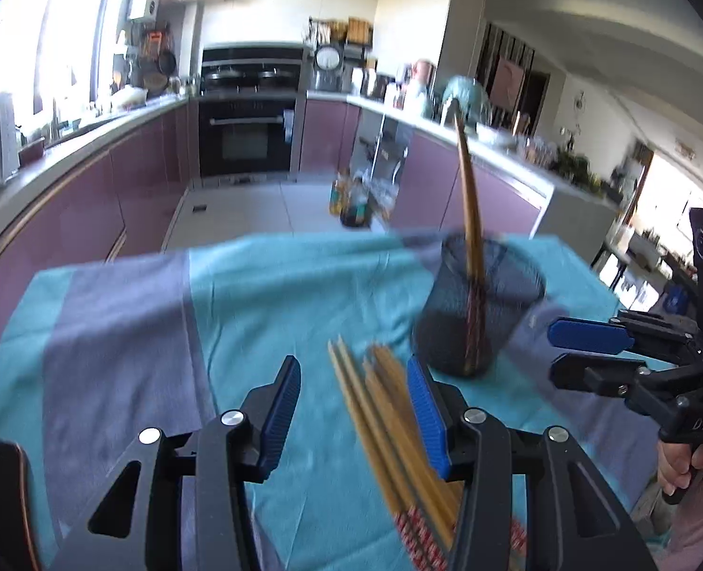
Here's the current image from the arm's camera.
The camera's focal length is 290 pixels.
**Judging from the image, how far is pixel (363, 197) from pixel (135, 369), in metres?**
They're about 1.703 m apart.

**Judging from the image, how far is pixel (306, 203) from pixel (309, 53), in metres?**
They're about 1.392 m apart.

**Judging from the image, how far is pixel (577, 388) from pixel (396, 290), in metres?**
They're about 0.206 m apart.

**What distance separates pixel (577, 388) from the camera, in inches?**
3.6 in, roughly.

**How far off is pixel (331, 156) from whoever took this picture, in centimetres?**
Estimated at 222.2 cm.

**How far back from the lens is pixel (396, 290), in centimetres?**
Roughly 28.8 cm from the viewpoint.

